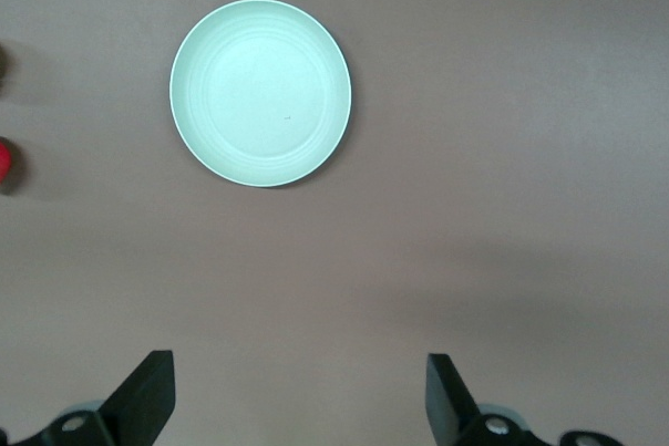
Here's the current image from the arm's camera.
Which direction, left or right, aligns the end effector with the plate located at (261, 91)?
Left for the plate located at (261, 91).
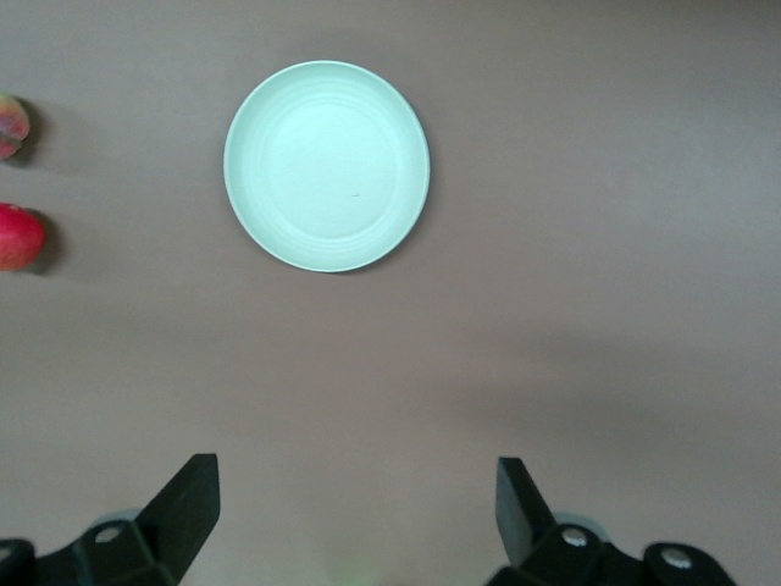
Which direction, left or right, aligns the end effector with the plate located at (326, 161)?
Left for the plate located at (326, 161).
